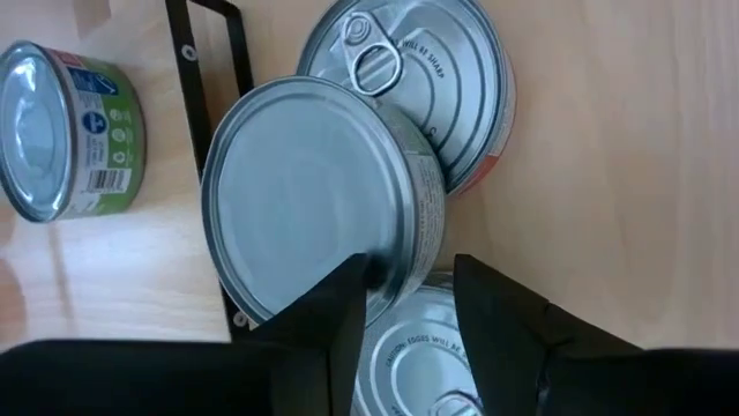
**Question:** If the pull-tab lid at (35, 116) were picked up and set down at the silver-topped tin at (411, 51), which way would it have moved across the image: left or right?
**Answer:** right

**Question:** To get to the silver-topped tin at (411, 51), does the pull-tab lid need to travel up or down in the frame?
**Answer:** up

